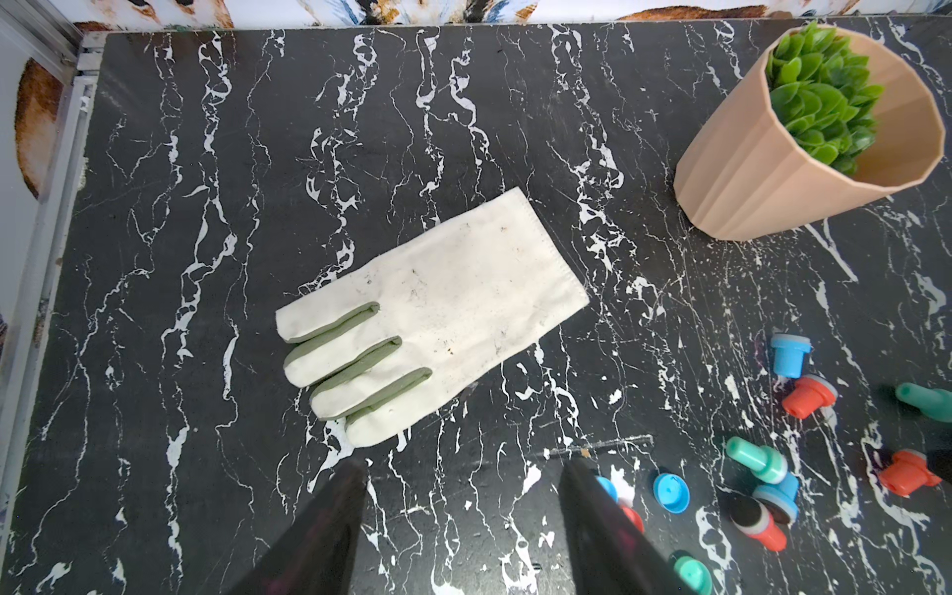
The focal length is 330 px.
Judging from the image, the white gardening glove at 451,302 is about 237 mm long.
Edge to edge, the white gardening glove at 451,302 spans 133 mm.
The 3D distance between the potted plant at 761,178 and the blue cap at 672,494 comes to 245 mm.
The blue cap at 672,494 lies at roughly 273 mm from the camera.
